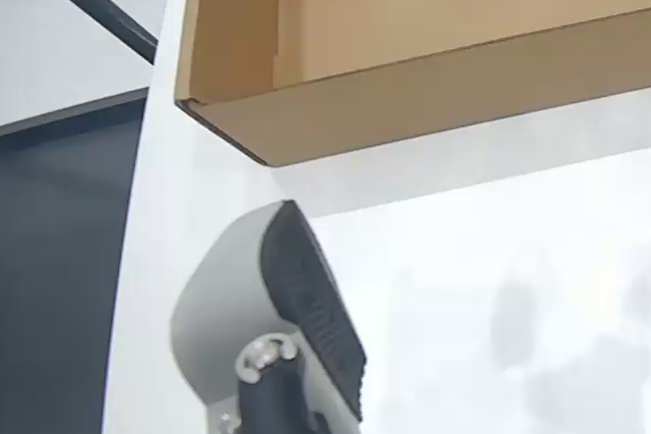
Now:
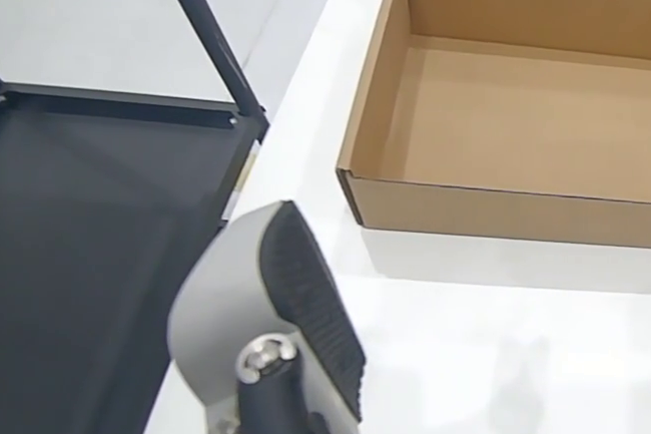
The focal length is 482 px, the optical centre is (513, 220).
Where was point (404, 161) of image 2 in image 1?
[299, 73]
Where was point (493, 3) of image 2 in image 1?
out of view
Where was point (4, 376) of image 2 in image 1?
[45, 415]
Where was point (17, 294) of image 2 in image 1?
[34, 335]
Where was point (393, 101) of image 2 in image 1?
[274, 8]
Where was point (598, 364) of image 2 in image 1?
[587, 254]
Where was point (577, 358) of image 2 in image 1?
[559, 253]
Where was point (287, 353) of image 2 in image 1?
on the gripper
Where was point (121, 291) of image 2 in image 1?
hidden
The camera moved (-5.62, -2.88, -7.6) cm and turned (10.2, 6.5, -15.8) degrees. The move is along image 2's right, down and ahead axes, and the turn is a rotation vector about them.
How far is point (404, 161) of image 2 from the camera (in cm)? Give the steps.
Match in image 1: (299, 73)
Lens distortion: small
Without the rotation = (299, 73) rotated by (-10.2, -6.5, 15.8) degrees = (281, 97)
Disparity in x = 281 - 404 = -123 px
Pixels from centre = 281 - 513 = -232 px
Depth = (focal length · move right - pixels from centre · move ahead) / disparity = (482 · (-5.62) - (-232) · (-7.6)) / (-123) = (-2708.84 - 1763.2) / (-123) = -4472.04 / (-123) = 36.4 cm
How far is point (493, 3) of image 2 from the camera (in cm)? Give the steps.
Match in image 1: out of view, so can't triangulate
Depth by eye ≈ 40.4 cm
